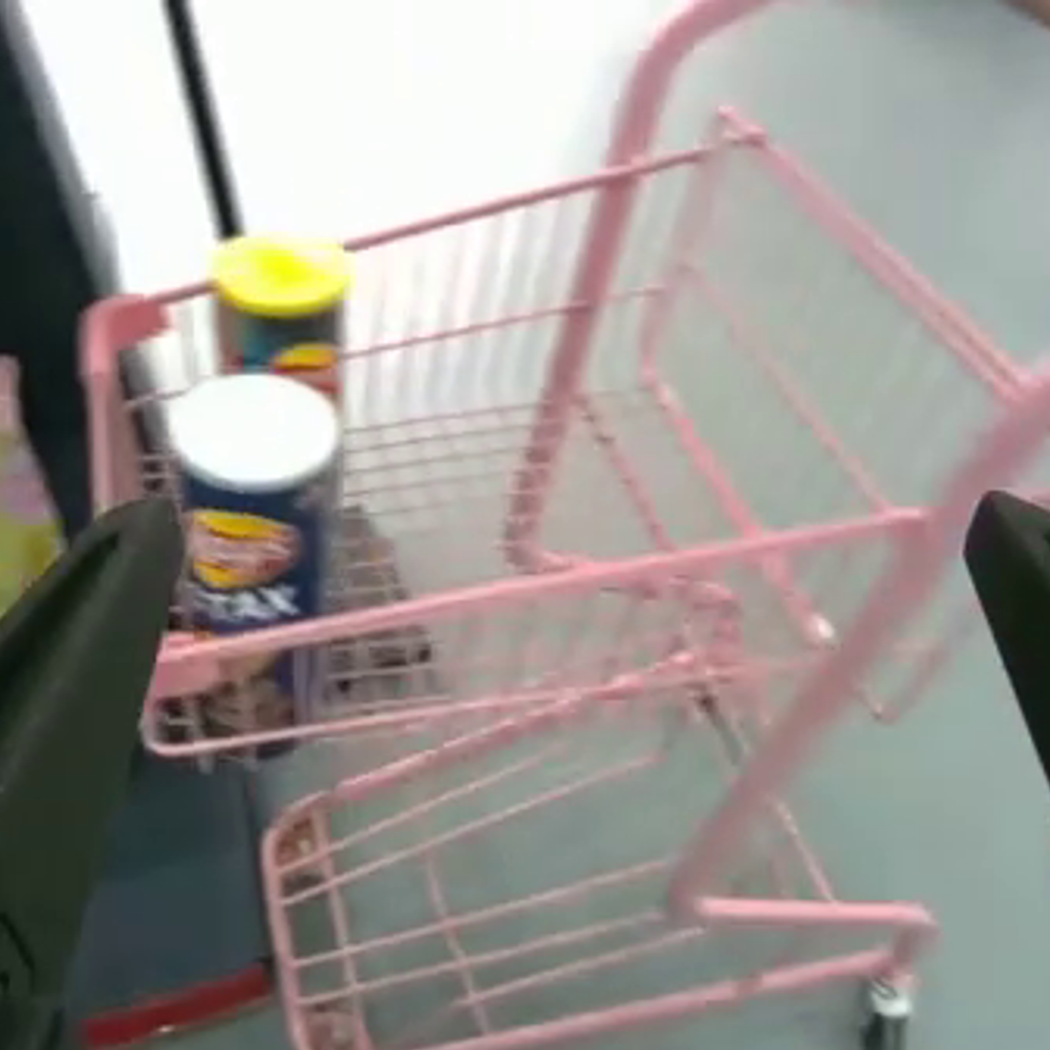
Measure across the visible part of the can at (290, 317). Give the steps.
Actual span ≈ 5.9 cm
Edges: (219, 312), (340, 322)
Apparent span = √((340 - 219)² + (322 - 312)²) = 121 px
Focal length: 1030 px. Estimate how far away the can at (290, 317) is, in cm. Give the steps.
Distance from the camera = focal length · actual span / apparent span = 1030 · 5.9 / 121 = 50.2 cm
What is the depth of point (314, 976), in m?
1.024
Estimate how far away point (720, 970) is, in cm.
107.7
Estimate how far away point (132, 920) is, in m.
1.016
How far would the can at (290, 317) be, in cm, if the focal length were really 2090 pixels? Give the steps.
Distance from the camera = focal length · actual span / apparent span = 2090 · 5.9 / 121 = 101.9 cm
